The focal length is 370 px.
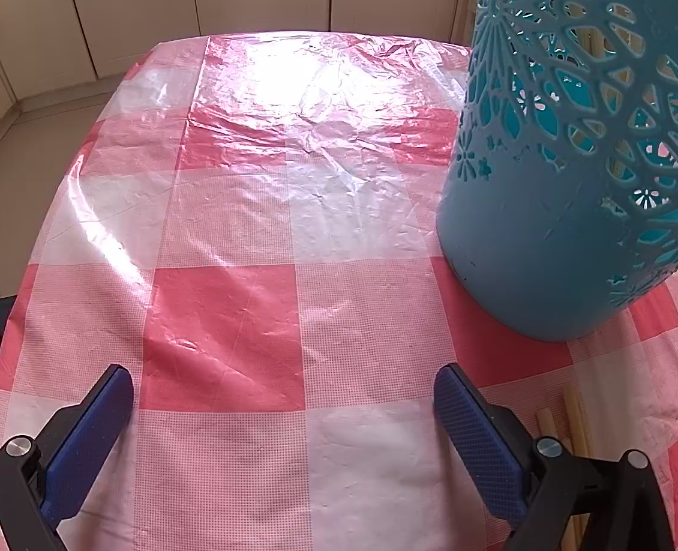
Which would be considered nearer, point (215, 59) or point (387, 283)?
point (387, 283)

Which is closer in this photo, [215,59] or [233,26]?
[215,59]

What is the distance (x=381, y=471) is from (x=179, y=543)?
65 millimetres

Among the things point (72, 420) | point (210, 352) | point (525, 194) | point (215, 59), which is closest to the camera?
point (72, 420)

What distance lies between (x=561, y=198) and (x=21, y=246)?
0.933 metres

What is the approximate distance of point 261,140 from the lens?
0.584 feet

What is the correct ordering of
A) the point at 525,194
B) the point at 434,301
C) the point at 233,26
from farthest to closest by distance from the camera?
the point at 233,26 → the point at 434,301 → the point at 525,194

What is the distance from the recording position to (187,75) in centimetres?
21.0

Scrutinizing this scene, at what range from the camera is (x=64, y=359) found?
0.104m

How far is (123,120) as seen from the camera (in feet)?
0.588

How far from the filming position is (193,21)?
0.797 m

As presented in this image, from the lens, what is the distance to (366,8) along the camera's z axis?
32.62 inches

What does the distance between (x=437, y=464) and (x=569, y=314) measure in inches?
2.72

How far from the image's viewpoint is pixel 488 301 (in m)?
0.135

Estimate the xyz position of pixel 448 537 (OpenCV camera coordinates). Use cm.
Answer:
(3.8, 8.2, 9.2)

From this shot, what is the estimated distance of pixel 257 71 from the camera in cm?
21.8

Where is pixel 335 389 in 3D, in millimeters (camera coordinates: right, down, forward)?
(0, 37, 116)

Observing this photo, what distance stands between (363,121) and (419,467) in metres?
0.173

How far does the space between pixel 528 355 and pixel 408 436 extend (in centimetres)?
5.9

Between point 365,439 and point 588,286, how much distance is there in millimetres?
86

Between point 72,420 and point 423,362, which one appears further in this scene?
point 423,362

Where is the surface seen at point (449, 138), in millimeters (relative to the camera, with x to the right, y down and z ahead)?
(67, -78, 199)

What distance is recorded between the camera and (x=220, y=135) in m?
0.177
